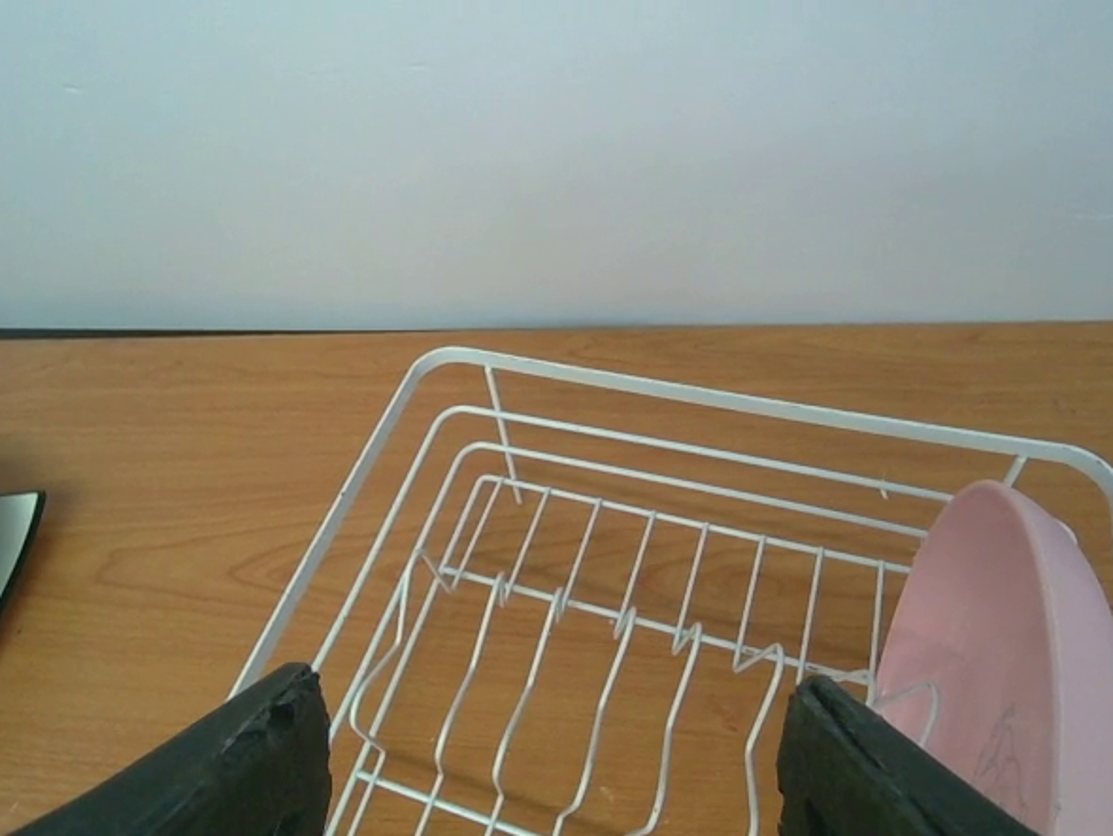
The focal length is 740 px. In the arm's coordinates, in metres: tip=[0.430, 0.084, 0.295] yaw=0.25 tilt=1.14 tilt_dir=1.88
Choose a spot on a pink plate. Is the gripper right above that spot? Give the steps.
Pink plate: pixel (1061, 761)
Going straight down, the gripper lands: below the picture
Gap right in the picture: about 0.098 m
Gap up in the picture: about 0.010 m
Picture right, in the arm's axes = (cos(yaw), sin(yaw)) = (cos(0.25), sin(0.25)) = (0.969, 0.247)
Picture up, in the arm's axes = (-sin(yaw), cos(yaw)) = (-0.247, 0.969)
Move = gap right * picture right + gap up * picture up = 0.098 * (0.969, 0.247) + 0.010 * (-0.247, 0.969) = (0.092, 0.034) m
Goal = tip + move = (0.430, 0.084) + (0.092, 0.034) = (0.522, 0.118) m
Distance to move = sqrt(0.092^2 + 0.034^2) = 0.098 m
Lined up (within 0.02 m)? 0.098 >= 0.02, so no
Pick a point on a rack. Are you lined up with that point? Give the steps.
Rack: pixel (544, 546)
Going straight down, the gripper lands: below the picture
Gap right in the picture: about -0.044 m
Gap up in the picture: about 0.184 m
Picture right, in the arm's axes = (cos(yaw), sin(yaw)) = (cos(0.25), sin(0.25)) = (0.969, 0.247)
Picture up, in the arm's axes = (-sin(yaw), cos(yaw)) = (-0.247, 0.969)
Move = gap right * picture right + gap up * picture up = -0.044 * (0.969, 0.247) + 0.184 * (-0.247, 0.969) = (-0.088, 0.167) m
Goal = tip + move = (0.430, 0.084) + (-0.088, 0.167) = (0.342, 0.251) m
Distance to move = sqrt((-0.088)^2 + 0.167^2) = 0.189 m
Lined up (within 0.02 m)? 0.189 >= 0.02, so no
